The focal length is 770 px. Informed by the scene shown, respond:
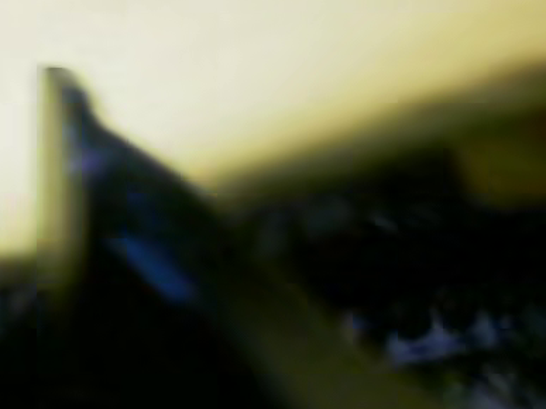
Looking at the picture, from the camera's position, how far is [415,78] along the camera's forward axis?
21.0 centimetres

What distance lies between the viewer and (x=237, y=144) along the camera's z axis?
0.200 metres

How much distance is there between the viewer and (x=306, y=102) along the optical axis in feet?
0.671

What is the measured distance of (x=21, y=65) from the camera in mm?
198

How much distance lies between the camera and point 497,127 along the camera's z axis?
220 mm

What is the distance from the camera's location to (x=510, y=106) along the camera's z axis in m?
0.216

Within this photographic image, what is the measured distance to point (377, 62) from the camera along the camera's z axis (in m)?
0.208

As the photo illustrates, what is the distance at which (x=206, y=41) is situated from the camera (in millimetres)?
204
